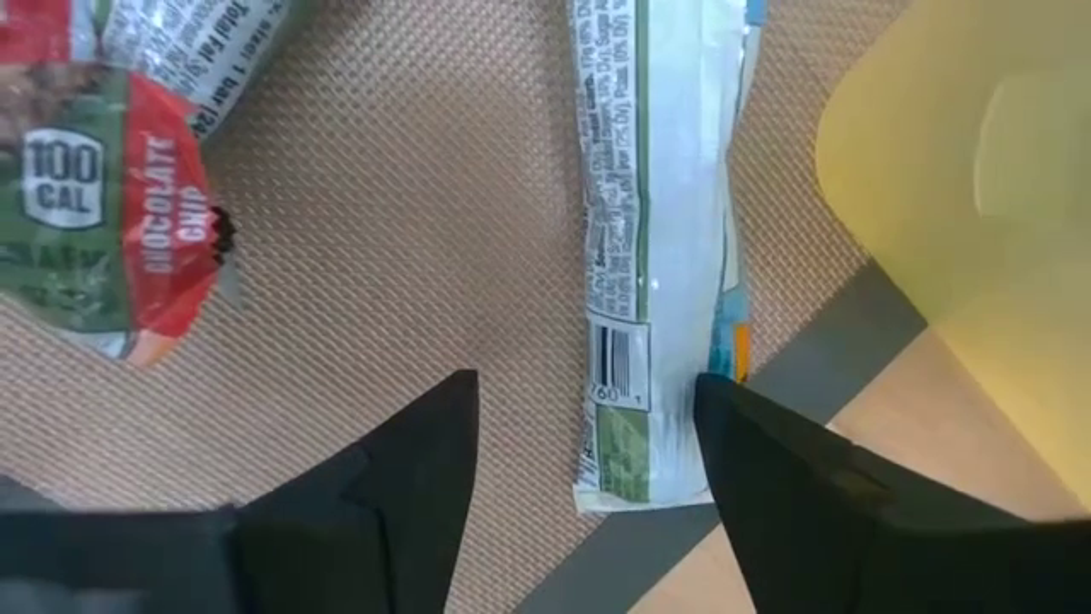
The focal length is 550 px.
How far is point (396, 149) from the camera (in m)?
0.107
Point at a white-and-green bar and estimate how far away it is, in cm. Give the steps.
Location: (657, 254)
Edges: (587, 256), (738, 256)
Span in the image = 738 - 587 = 151 px
Actual span ≈ 2.8 cm
Depth = focal length * actual span / span in the image = 550 * 2.8 / 151 = 10.2 cm
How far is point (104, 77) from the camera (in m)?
0.069
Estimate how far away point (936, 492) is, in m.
0.061
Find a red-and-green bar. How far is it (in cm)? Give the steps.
Location: (103, 220)
Edges: (117, 67), (117, 357)
Span in the image = 357 - 67 = 290 px
Actual span ≈ 3.9 cm
Depth = focal length * actual span / span in the image = 550 * 3.9 / 290 = 7.4 cm
